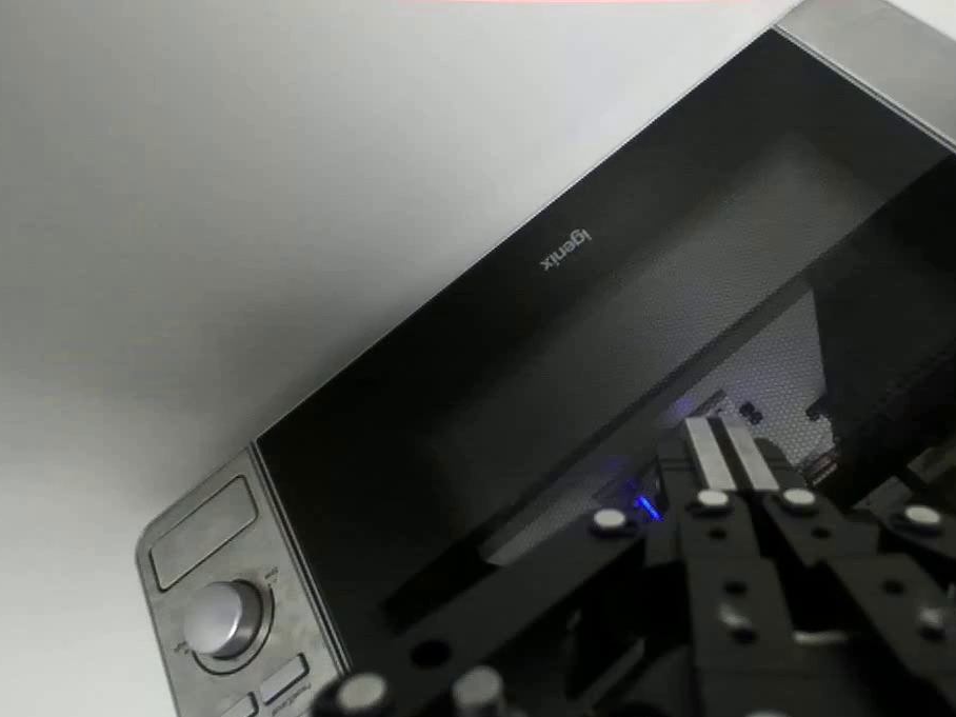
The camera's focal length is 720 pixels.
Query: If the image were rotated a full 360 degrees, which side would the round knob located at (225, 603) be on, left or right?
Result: left
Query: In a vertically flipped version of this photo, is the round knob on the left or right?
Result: left
